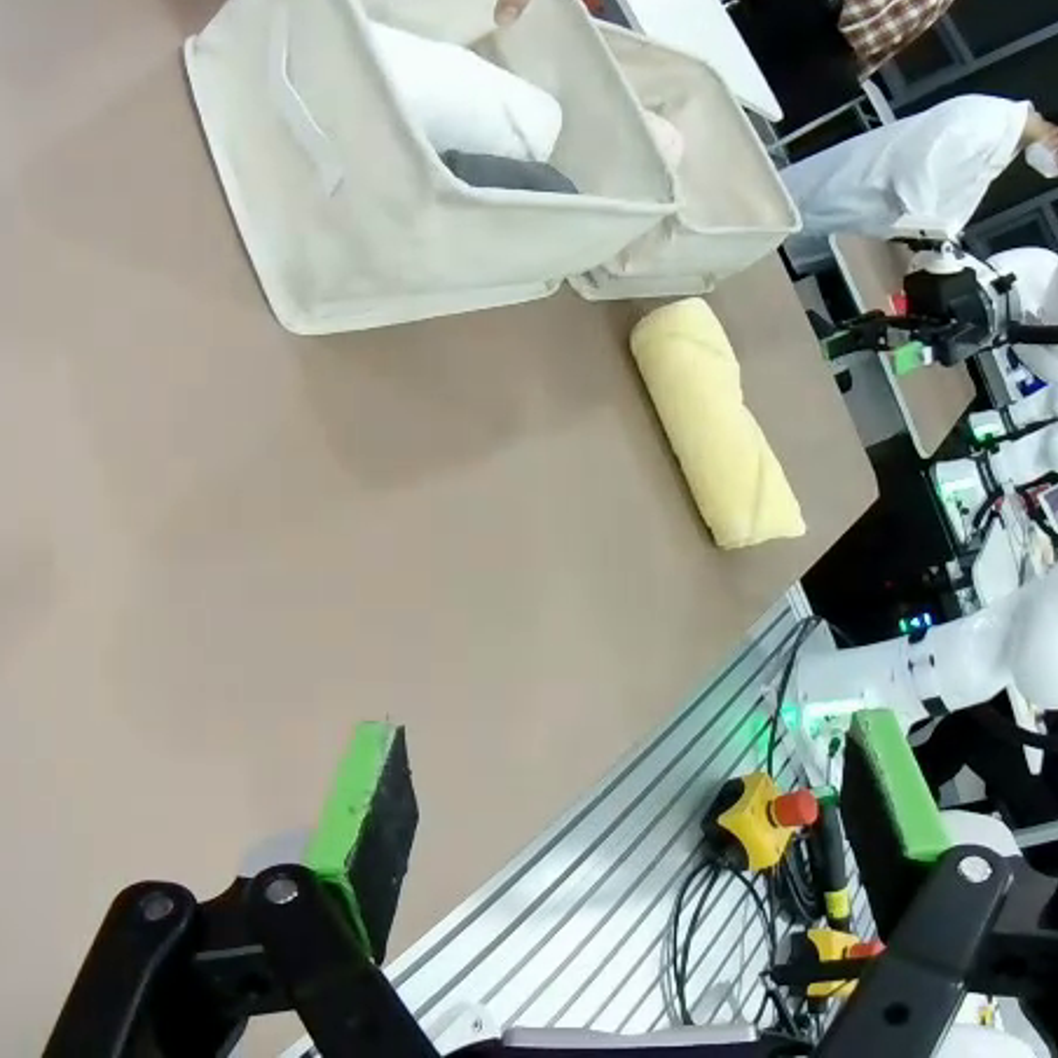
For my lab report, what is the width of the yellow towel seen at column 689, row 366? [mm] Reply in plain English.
The estimated width of the yellow towel seen at column 689, row 366 is 71 millimeters.
